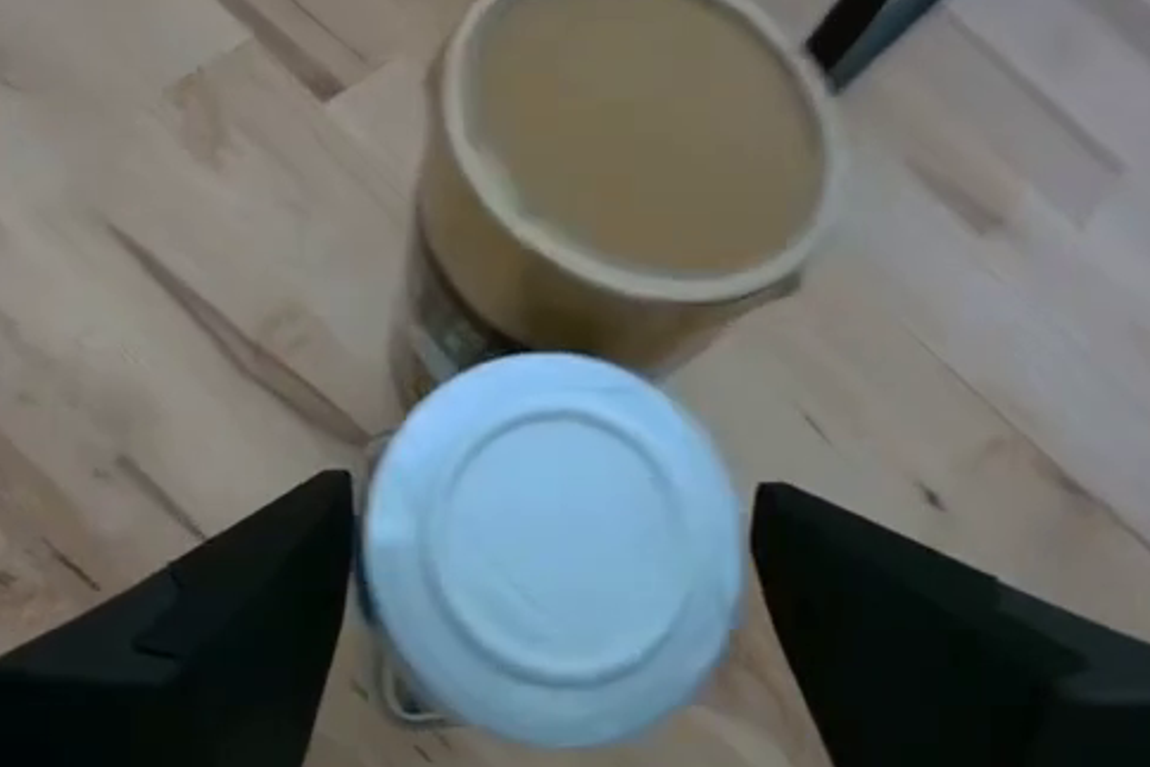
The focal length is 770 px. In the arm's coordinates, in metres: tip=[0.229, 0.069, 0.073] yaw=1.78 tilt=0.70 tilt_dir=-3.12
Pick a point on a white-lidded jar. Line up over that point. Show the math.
White-lidded jar: at (552, 547)
Spot straight below the gripper: (560, 510)
Error right in the image ≈ -0.006 m
Error up in the image ≈ -0.007 m
Image right, in the arm's axes = (cos(yaw), sin(yaw)) = (cos(1.78), sin(1.78)) = (-0.208, 0.978)
Image up, in the arm's axes = (-sin(yaw), cos(yaw)) = (-0.978, -0.208)
Move = error right × image right + error up × image up = -0.006 × (-0.208, 0.978) + (-0.007) × (-0.978, -0.208) = (0.008, -0.004) m
Goal = tip + move = (0.229, 0.069) + (0.008, -0.004) = (0.237, 0.065) m
Length of the move = √(0.008² + (-0.004)²) = 0.009 m
Lined up before the move (within 0.02 m)? 0.009 < 0.02, so yes
